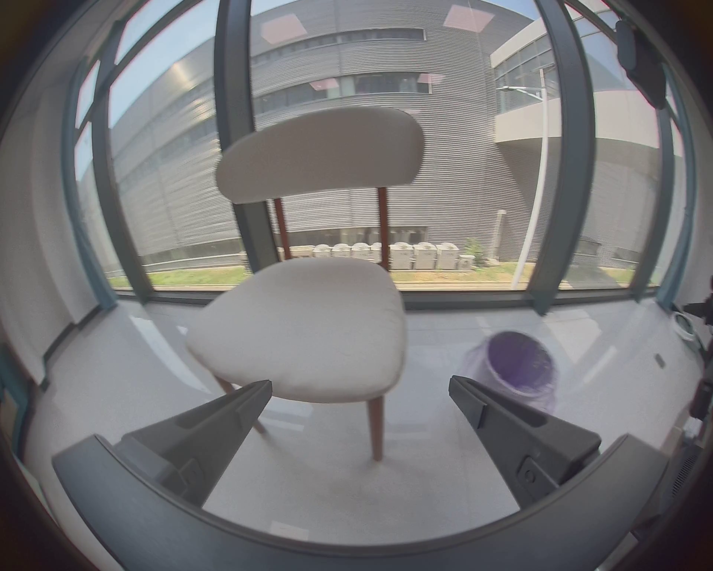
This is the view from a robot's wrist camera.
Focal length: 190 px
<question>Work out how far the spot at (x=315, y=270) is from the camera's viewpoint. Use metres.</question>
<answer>0.450 metres.</answer>
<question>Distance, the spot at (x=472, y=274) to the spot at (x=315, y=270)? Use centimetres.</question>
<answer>Close to 82.4 centimetres.</answer>
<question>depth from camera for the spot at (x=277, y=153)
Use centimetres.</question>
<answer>About 32.8 centimetres from the camera.</answer>
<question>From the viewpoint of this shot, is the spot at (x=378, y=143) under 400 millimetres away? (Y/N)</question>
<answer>Y</answer>
